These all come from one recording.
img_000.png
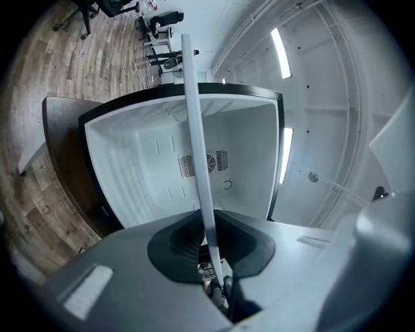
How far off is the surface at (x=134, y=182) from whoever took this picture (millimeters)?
~260 mm

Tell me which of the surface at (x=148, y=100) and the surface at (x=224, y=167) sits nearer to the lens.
the surface at (x=148, y=100)

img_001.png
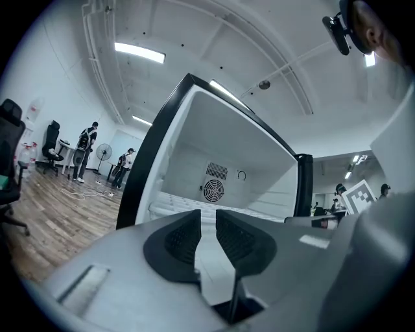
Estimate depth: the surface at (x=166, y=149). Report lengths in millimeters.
~111 mm

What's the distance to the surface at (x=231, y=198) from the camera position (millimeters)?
~365 mm

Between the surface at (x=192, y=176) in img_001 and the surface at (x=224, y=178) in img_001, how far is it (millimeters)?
~127 mm

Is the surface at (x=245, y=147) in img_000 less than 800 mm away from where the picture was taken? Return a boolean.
true

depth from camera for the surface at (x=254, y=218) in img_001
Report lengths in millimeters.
~71 mm

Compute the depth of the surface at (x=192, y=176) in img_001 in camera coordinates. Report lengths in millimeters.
~313 mm

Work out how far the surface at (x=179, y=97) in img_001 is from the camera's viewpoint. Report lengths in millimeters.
~120 mm

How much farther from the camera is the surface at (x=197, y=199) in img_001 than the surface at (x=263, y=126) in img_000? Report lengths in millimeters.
87 mm

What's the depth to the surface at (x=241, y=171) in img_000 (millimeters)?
~360 mm

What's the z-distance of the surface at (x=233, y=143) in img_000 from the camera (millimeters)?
~367 mm

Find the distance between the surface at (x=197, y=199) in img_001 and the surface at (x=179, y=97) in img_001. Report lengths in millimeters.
~285 mm

